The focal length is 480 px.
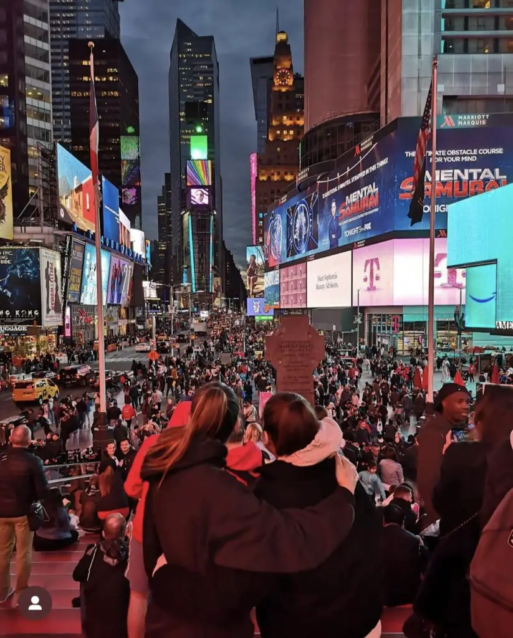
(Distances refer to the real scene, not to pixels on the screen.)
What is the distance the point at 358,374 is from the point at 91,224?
43985mm

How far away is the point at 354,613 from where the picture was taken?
6.79 ft

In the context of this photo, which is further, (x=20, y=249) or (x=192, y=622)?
(x=20, y=249)

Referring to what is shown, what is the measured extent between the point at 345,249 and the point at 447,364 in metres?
29.2

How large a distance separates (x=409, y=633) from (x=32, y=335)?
45.3 metres

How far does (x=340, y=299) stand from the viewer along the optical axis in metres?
58.7

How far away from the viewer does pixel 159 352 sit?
163 ft

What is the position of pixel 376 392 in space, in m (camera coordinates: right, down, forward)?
(4.96, 3.06, 20.03)

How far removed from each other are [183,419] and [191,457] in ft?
2.05

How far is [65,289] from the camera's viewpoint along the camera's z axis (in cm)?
4722

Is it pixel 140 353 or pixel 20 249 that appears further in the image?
pixel 140 353

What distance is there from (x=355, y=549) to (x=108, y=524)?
1879 millimetres

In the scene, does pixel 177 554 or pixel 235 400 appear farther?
pixel 235 400

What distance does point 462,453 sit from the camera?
2.88m

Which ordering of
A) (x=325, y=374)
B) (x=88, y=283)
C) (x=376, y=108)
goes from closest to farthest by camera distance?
(x=325, y=374) → (x=88, y=283) → (x=376, y=108)

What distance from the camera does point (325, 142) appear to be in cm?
7456

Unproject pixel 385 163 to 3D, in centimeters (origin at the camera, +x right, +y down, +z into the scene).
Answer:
(1268, -1528, 4750)

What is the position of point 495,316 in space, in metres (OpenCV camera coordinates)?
(15.04, -0.14, 30.45)

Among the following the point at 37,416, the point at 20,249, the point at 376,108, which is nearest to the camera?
the point at 37,416

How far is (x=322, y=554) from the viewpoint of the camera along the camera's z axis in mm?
1899

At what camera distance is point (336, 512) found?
193cm

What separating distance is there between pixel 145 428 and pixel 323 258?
55.9 meters

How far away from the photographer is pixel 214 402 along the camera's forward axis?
7.41ft
